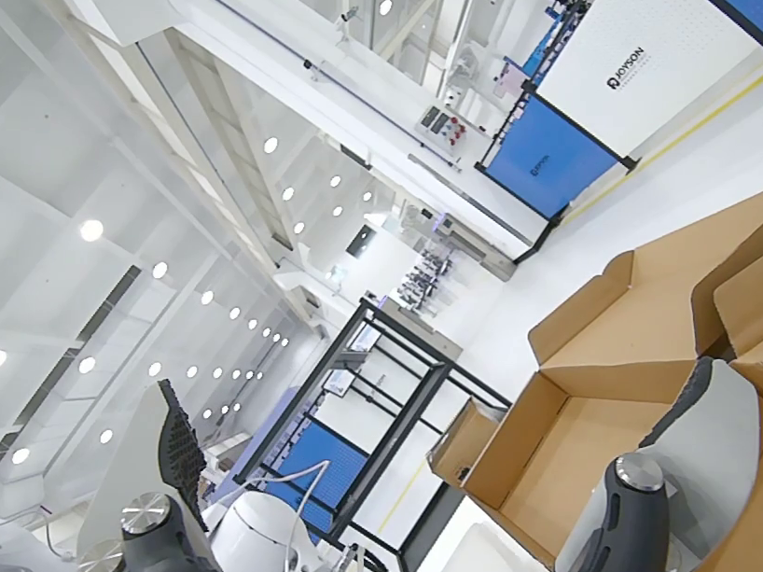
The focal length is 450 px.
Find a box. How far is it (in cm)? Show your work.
Pixel: (476, 421)
Opposite edges: (440, 476), (485, 406)
Size in the image = sqrt((485 - 440)^2 + (476 - 406)^2) = 83 px
Real size: about 29.1 cm
Depth = focal length * real size / size in the image = 450 * 29.1 / 83 = 157.8 cm
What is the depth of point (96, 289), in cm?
380.4
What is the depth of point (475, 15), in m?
4.594
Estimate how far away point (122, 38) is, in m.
2.300
